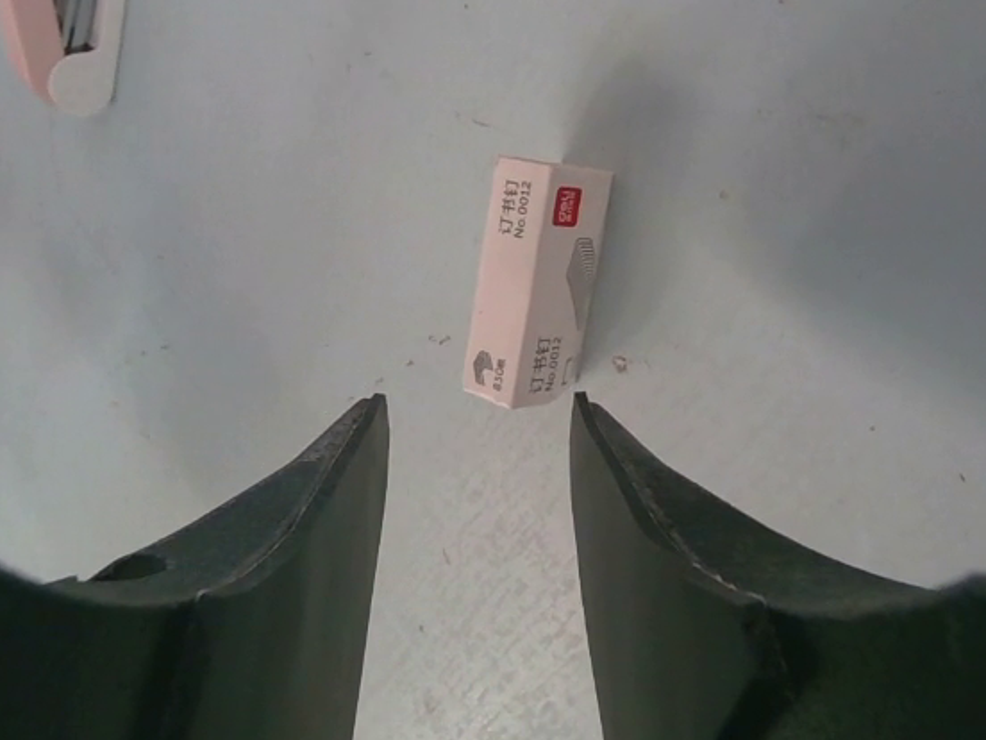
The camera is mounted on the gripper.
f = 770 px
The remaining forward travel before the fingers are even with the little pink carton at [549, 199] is 4.1 cm.
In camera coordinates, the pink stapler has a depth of 30.2 cm.
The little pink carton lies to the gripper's right.
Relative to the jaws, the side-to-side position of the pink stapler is 16.6 cm to the left.
